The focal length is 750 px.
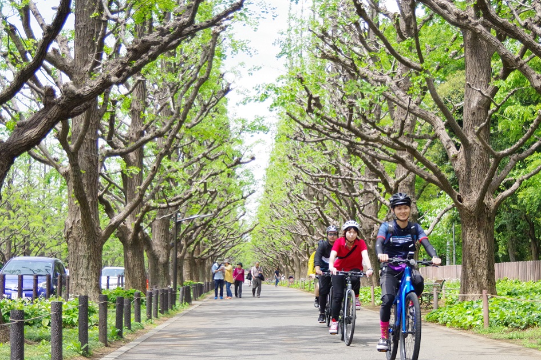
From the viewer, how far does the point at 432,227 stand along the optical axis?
21793mm

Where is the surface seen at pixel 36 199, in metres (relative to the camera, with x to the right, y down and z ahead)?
(-18.00, 1.52, 58.01)

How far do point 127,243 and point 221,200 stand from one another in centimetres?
1664

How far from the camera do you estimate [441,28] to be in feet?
59.5

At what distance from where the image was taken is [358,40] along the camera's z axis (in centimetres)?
2217

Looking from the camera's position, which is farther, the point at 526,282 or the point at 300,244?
the point at 300,244

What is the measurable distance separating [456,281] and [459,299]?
22.7 meters

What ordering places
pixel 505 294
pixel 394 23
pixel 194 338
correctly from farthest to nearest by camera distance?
pixel 505 294 > pixel 394 23 > pixel 194 338

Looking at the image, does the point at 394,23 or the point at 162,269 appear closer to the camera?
the point at 394,23

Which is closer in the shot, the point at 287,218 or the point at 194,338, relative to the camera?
the point at 194,338

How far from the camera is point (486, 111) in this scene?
16876 mm

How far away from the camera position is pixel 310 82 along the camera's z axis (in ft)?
57.1

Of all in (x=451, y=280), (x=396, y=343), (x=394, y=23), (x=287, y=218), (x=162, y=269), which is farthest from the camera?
(x=287, y=218)

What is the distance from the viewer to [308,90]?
15.9 metres

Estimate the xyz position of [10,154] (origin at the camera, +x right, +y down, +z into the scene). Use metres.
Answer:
(-3.81, -0.37, 11.07)

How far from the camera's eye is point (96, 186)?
17.5m

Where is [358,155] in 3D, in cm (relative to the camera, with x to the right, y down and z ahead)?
(218, -60, 1862)

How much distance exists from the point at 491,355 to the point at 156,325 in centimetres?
895

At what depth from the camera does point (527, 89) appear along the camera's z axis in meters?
29.2

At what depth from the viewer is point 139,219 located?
21902 mm

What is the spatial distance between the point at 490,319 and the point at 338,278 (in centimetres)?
360

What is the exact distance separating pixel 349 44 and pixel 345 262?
11117mm

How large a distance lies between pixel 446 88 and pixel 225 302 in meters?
20.1
